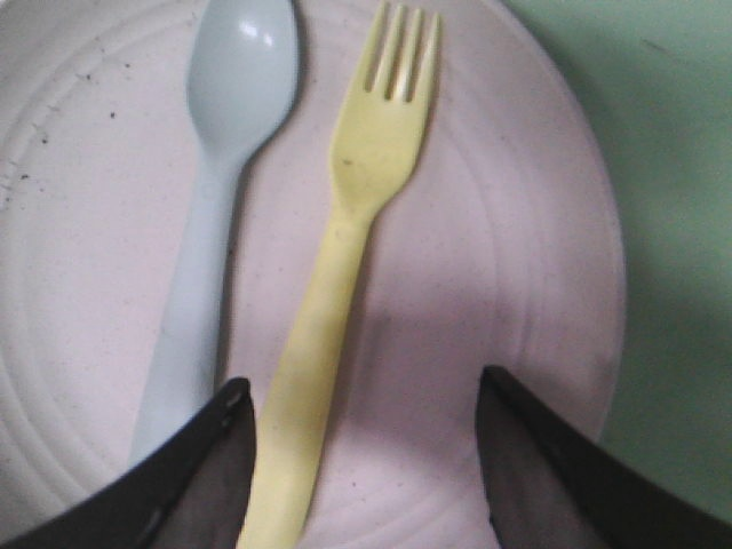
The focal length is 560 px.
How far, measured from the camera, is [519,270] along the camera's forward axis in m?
0.16

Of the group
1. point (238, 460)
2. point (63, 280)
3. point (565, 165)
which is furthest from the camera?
point (63, 280)

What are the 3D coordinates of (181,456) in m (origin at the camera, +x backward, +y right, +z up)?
(-0.083, -0.026, -0.029)

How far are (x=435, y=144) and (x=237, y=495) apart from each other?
0.357 ft

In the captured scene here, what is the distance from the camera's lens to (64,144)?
0.556 ft

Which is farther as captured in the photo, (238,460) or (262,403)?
(262,403)

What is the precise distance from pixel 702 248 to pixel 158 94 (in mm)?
164

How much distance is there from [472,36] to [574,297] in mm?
74

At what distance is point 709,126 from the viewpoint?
161 millimetres

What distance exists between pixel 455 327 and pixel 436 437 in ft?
0.10

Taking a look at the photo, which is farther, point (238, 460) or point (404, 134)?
point (404, 134)

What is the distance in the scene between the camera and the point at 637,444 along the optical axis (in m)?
0.16

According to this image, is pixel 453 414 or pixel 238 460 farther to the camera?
pixel 453 414

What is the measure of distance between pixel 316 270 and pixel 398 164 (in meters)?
0.04

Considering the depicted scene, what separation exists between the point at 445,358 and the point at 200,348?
0.07 metres

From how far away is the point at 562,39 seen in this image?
164 mm

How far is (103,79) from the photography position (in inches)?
6.67

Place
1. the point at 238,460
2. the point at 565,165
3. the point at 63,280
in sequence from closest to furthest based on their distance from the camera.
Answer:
the point at 238,460
the point at 565,165
the point at 63,280

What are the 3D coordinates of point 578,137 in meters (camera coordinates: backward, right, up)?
(-0.140, 0.053, 0.031)

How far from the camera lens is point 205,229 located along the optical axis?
0.541 ft

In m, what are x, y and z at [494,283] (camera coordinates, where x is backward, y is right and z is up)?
(-0.164, 0.038, -0.006)

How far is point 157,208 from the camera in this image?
16.9cm

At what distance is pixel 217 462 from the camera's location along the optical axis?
0.281ft
